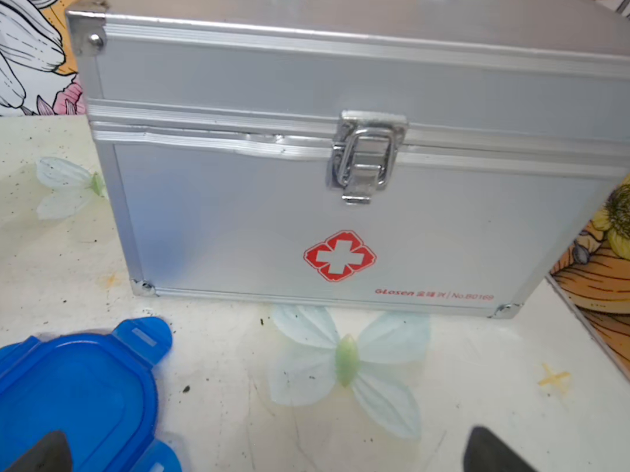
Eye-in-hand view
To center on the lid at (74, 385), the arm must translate left.
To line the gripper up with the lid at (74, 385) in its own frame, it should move 10.2 cm to the left and 7.8 cm down.
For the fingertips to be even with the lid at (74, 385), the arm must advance 8.7 cm.
